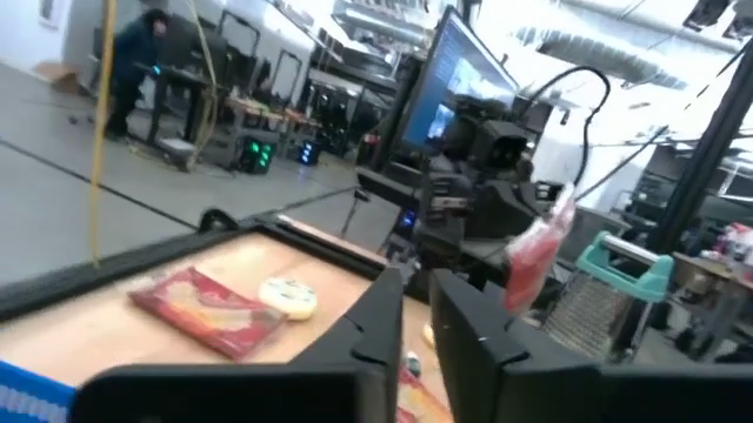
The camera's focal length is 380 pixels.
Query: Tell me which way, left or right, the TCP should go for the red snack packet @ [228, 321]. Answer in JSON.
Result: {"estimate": "left"}
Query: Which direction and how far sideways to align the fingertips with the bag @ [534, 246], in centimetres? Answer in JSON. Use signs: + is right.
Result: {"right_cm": 11}
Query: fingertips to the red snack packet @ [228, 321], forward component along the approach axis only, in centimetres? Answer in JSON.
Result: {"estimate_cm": 28}
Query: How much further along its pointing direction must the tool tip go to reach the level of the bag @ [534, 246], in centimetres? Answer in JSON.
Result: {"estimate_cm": 18}
